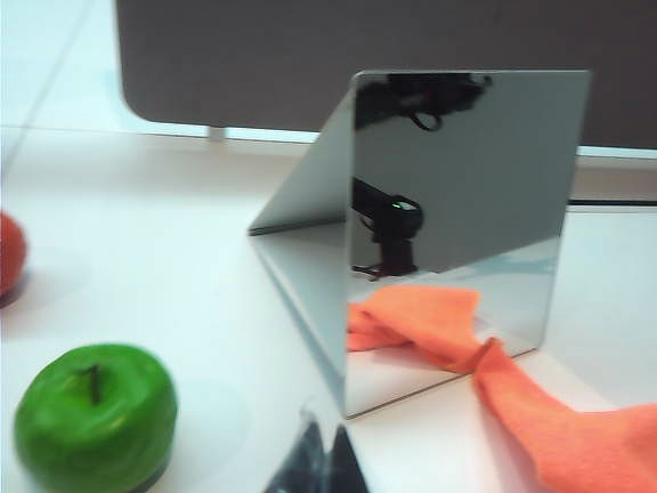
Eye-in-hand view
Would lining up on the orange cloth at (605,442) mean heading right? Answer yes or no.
yes
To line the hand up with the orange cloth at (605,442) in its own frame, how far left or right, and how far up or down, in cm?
right: 15.0 centimeters, then down: 18.7 centimeters
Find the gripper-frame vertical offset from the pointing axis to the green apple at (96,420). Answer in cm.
down: 12.7 centimeters
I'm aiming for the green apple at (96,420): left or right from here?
left
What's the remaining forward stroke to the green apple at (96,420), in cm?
11.8 centimeters
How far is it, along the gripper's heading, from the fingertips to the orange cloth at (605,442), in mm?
158 millimeters
